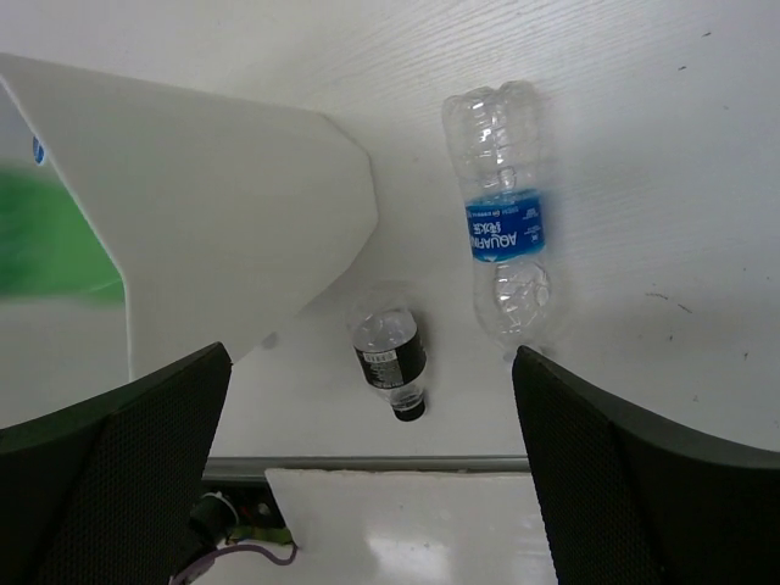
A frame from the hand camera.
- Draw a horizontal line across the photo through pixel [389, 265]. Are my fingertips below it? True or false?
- True.
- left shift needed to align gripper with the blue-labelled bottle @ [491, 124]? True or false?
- False.
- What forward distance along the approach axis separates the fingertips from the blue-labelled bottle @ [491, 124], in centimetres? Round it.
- 26 centimetres.
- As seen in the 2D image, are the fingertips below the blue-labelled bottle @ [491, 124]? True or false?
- True.
